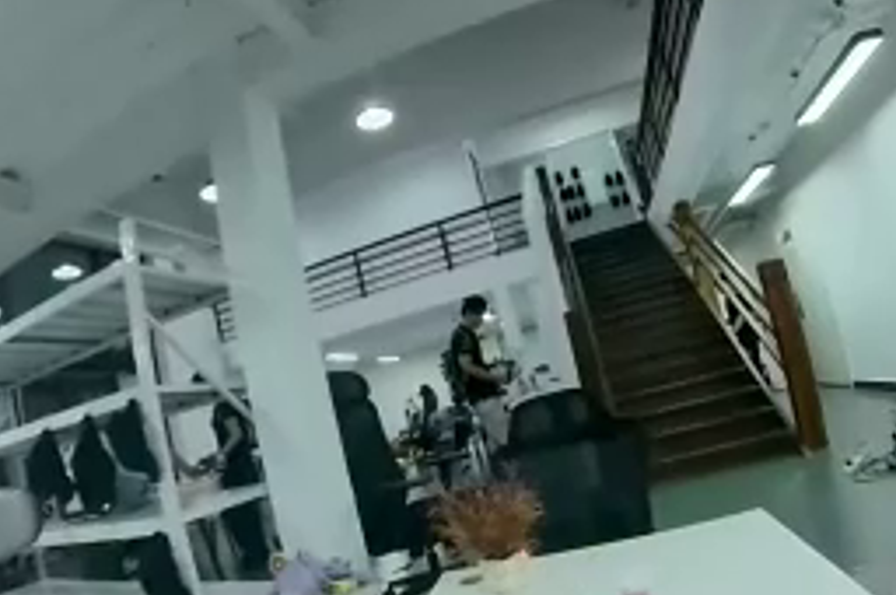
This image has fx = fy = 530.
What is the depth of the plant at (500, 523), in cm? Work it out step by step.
Physical size ≈ 20.4 cm
Edge pixels: (435, 523), (537, 523)
Size in the image = 537 - 435 = 102 px
Depth = focal length · physical size / size in the image = 530 · 20.4 / 102 = 106.0 cm
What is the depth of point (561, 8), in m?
6.11
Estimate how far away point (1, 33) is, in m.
1.42
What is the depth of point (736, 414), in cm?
342.3
